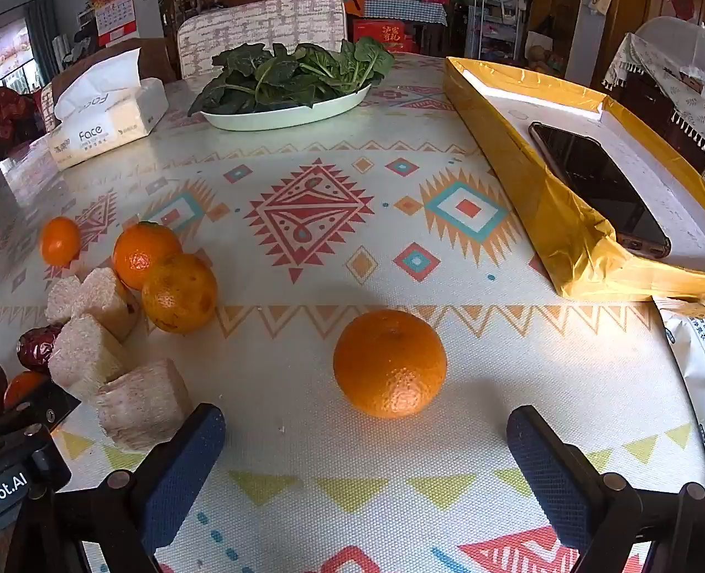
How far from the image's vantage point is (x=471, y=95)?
0.757ft

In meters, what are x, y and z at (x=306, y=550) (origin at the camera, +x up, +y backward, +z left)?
(-0.083, -0.083, 0.016)

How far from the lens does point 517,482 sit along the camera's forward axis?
0.304ft

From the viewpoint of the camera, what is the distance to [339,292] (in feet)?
0.488

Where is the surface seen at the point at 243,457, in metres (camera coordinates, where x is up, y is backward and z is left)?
(-0.059, -0.103, 0.039)

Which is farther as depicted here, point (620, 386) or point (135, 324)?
point (135, 324)

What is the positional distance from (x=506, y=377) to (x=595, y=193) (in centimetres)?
15.9

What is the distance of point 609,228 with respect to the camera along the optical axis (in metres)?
0.109

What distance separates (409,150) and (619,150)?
0.253 meters

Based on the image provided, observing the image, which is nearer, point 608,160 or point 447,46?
point 608,160

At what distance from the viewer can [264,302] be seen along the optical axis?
0.147m

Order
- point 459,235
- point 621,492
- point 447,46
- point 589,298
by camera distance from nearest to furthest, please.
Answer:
point 621,492, point 589,298, point 459,235, point 447,46

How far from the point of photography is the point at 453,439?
0.346 feet

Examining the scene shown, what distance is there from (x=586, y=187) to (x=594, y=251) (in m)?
0.110

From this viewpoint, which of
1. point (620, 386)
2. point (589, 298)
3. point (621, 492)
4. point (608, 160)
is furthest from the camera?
point (608, 160)

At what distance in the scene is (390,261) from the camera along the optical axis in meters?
0.160

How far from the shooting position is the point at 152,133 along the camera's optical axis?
11.93 inches

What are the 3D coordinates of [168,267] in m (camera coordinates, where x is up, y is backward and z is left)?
(0.009, -0.121, 0.073)

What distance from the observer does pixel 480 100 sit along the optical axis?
0.690 feet

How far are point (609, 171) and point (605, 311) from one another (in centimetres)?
14.9

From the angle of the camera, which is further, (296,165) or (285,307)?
(296,165)

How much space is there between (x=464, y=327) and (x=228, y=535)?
0.397 feet

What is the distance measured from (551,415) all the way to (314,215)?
15.2cm
